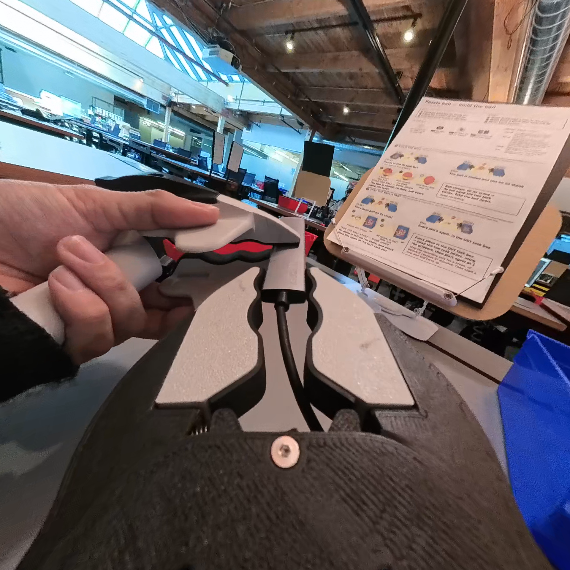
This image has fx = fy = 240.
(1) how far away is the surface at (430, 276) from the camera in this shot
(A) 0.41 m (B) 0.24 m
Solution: A
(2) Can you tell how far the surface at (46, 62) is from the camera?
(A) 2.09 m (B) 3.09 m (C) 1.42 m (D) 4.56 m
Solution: D
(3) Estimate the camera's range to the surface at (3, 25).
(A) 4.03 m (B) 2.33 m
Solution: A
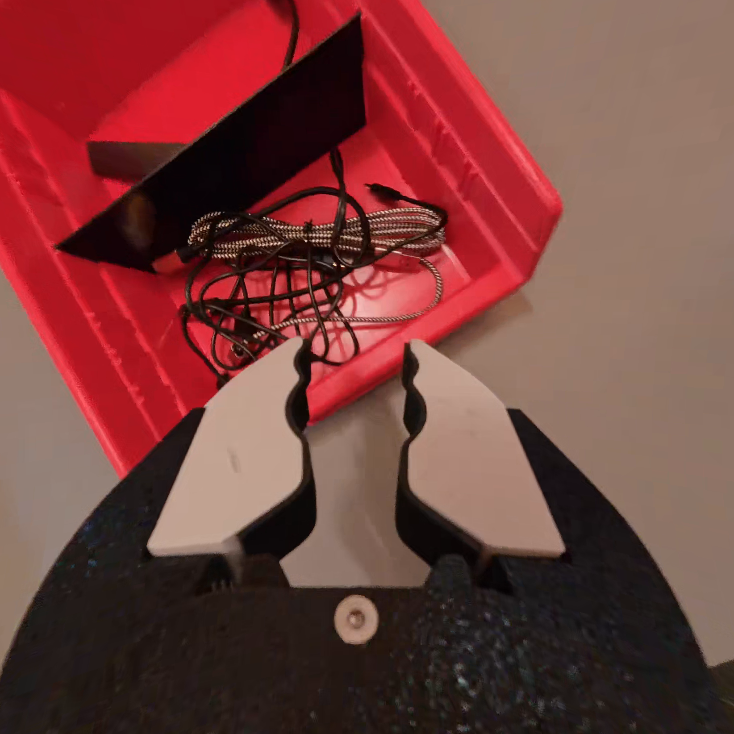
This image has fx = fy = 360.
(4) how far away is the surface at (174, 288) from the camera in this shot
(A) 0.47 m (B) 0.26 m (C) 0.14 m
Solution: B
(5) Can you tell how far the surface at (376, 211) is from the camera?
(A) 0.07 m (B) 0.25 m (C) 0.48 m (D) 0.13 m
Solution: B
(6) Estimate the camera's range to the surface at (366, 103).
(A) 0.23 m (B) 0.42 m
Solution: A
